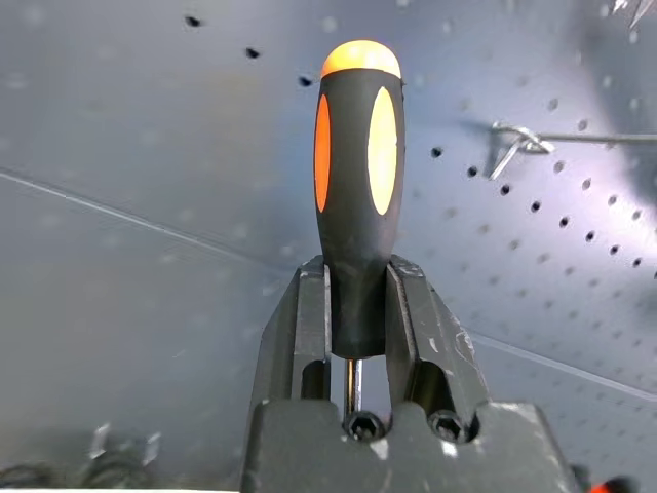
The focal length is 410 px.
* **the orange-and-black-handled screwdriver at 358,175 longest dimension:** 0.09 meters.
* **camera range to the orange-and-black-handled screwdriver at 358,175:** 0.11 meters.
